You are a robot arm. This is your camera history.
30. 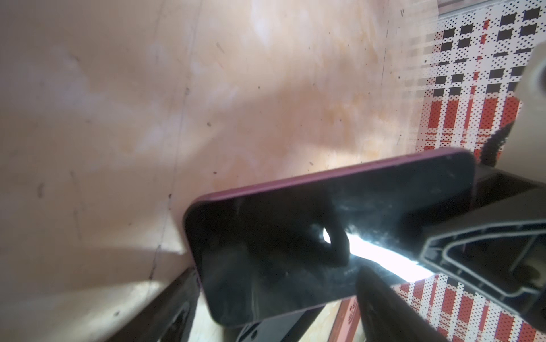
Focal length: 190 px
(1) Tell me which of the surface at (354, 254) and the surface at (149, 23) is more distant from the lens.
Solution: surface at (354, 254)
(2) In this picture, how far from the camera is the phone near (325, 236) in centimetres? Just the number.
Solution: 9.5
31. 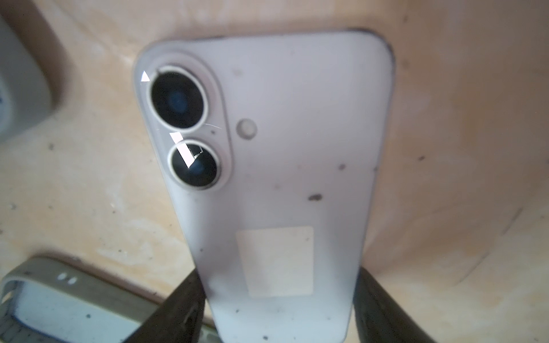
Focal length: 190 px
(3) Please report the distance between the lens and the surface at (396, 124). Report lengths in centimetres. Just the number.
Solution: 6.2
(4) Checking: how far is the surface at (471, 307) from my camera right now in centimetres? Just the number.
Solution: 10.6
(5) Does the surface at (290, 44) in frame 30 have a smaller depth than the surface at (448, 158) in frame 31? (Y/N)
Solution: N.
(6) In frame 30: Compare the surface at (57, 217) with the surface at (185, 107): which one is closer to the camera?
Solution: surface at (57, 217)
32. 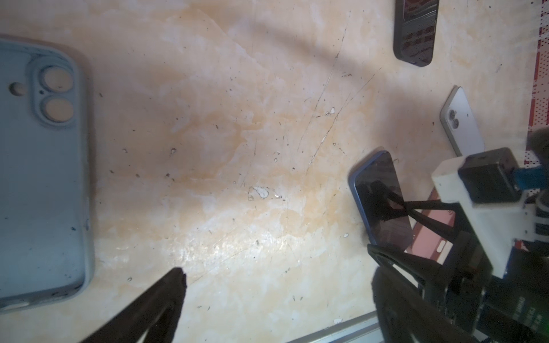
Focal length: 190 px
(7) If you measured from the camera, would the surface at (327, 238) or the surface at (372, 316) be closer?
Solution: surface at (327, 238)
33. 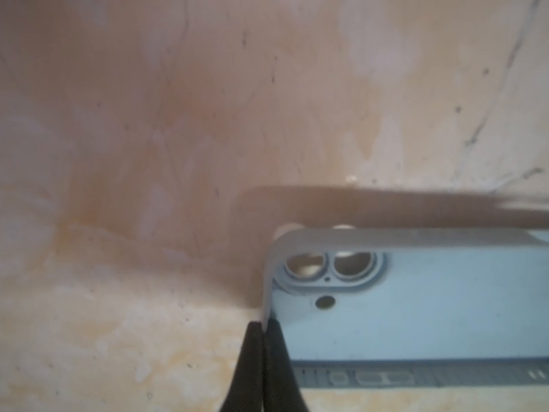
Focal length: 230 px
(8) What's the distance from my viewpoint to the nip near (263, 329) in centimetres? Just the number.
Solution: 8.8
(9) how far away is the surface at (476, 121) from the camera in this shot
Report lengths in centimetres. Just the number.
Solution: 7.4
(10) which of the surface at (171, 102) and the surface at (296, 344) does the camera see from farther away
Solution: surface at (296, 344)
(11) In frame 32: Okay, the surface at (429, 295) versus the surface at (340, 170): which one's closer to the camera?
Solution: surface at (429, 295)
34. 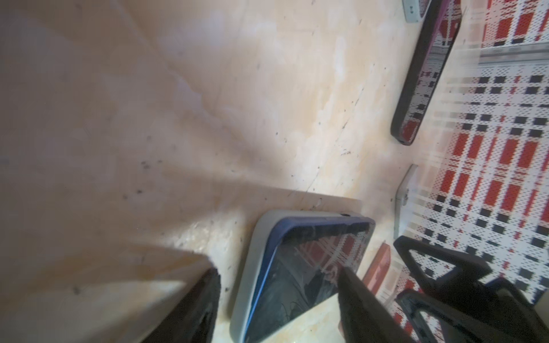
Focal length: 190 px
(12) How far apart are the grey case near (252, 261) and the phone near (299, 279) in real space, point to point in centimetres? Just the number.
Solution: 3.7
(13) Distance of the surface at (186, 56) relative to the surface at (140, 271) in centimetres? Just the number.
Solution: 7.5
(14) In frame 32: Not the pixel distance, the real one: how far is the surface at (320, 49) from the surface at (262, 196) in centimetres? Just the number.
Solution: 16.0
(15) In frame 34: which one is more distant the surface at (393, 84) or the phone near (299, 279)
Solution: surface at (393, 84)
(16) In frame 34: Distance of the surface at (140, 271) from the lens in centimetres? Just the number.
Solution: 7.3
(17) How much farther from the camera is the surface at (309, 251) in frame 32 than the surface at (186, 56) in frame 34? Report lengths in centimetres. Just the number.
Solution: 15.3
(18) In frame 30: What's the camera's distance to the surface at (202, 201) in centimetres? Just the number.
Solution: 8.3
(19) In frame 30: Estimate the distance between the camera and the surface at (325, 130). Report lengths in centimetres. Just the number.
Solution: 16.5
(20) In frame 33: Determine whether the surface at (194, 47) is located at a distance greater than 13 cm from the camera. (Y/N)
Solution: N.
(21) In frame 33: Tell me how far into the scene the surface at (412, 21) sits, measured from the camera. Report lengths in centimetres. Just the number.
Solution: 6.3
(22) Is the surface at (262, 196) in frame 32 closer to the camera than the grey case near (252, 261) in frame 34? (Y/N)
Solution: N.
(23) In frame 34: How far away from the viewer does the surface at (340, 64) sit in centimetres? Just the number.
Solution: 12.2
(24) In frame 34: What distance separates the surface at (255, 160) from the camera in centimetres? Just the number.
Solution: 9.7
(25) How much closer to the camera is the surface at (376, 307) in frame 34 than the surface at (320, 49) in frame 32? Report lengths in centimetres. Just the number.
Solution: 14.0
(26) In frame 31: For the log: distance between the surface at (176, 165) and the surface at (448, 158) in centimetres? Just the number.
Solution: 8.9
